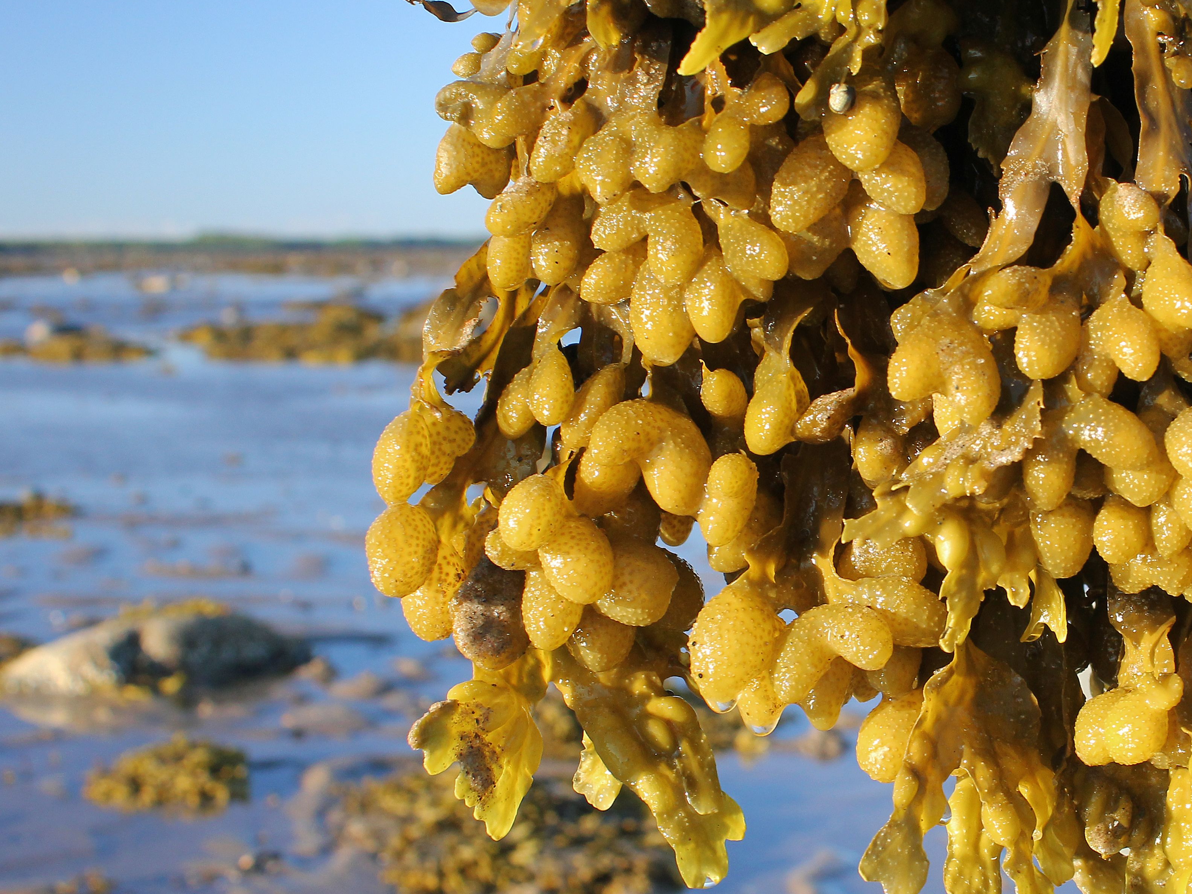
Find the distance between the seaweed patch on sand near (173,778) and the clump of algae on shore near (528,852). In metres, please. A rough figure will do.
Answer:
0.7
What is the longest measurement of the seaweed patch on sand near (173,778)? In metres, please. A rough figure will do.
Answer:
0.3
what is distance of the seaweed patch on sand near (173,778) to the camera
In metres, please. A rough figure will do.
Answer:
3.2
